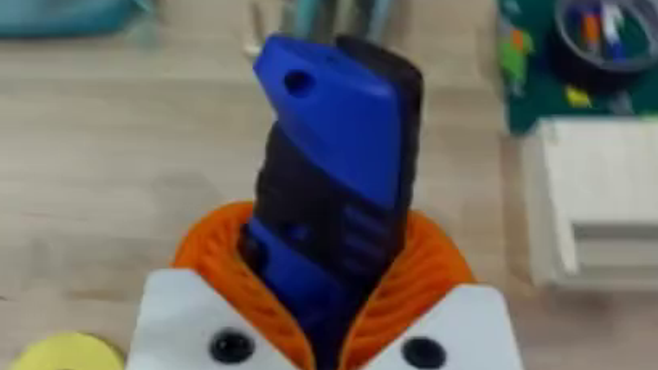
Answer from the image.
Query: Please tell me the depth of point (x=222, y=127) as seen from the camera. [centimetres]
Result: 50.6
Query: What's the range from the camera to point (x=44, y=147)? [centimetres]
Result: 49.5
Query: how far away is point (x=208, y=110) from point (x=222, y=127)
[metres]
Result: 0.022
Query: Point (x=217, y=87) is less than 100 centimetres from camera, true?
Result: Yes.
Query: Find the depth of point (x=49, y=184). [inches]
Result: 19.0
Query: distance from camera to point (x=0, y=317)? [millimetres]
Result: 445
